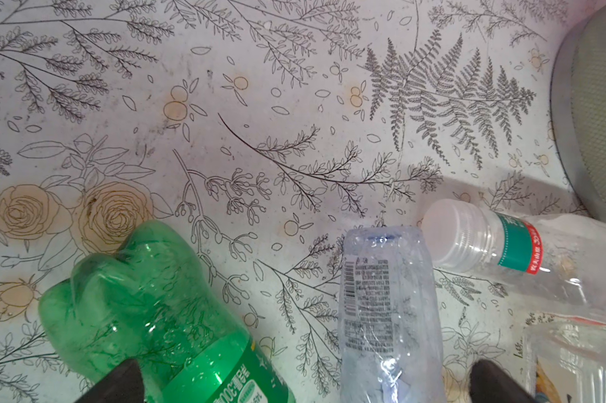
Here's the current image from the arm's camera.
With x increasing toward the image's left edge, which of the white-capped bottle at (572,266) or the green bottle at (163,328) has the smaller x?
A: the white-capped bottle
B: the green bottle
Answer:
A
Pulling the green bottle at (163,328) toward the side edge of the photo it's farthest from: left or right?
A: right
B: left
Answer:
A
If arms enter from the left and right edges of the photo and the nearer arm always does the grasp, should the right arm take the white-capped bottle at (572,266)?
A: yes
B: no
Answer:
A
